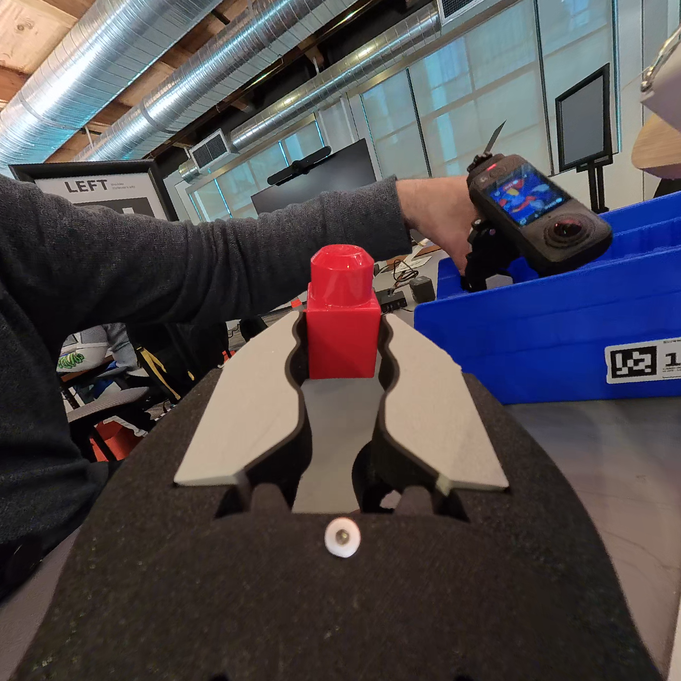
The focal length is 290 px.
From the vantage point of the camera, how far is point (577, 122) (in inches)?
48.67

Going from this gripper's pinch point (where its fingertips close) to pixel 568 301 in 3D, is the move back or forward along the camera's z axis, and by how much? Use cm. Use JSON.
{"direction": "forward", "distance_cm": 3.8}

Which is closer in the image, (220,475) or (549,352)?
(220,475)

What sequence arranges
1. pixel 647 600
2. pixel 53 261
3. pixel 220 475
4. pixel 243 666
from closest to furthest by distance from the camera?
pixel 243 666 < pixel 220 475 < pixel 647 600 < pixel 53 261

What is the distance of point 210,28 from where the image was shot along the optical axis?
3.102 m

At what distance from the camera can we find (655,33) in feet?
9.873

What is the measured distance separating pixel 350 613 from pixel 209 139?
5518mm

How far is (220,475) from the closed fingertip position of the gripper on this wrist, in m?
0.094

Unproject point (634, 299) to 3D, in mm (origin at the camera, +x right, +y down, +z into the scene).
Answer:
(174, -24, 169)

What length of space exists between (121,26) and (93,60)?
1.322 feet

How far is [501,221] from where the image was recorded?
0.750 feet

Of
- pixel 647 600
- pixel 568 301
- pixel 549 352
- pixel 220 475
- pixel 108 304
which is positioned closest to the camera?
pixel 220 475

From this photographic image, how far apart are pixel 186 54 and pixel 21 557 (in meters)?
4.732

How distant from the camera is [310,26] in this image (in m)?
2.578

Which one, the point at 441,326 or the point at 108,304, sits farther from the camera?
the point at 108,304

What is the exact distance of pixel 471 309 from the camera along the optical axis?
0.203 meters

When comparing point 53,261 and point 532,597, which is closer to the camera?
point 532,597

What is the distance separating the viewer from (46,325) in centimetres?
31.4

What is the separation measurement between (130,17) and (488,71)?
3.982 meters

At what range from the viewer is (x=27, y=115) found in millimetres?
2609

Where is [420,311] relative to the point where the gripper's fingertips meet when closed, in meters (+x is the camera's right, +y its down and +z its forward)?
(0.060, -0.011, 0.073)

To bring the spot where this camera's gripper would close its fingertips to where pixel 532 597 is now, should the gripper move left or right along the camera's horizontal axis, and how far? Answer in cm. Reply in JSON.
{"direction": "right", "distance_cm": 2.8}

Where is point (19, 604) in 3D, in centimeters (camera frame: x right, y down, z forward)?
(-24.4, 20.1, 21.7)

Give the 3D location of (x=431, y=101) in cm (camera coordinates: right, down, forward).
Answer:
(128.2, -334.7, 400.9)

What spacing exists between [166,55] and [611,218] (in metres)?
4.531

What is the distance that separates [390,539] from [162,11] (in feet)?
11.266

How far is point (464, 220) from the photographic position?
0.956ft
